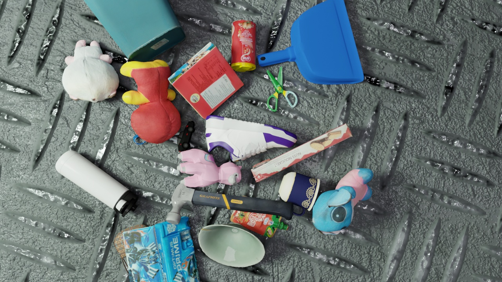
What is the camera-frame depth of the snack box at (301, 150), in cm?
94.5
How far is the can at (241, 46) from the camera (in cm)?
95.8
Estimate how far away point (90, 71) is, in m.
0.897
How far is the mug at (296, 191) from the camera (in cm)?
93.9
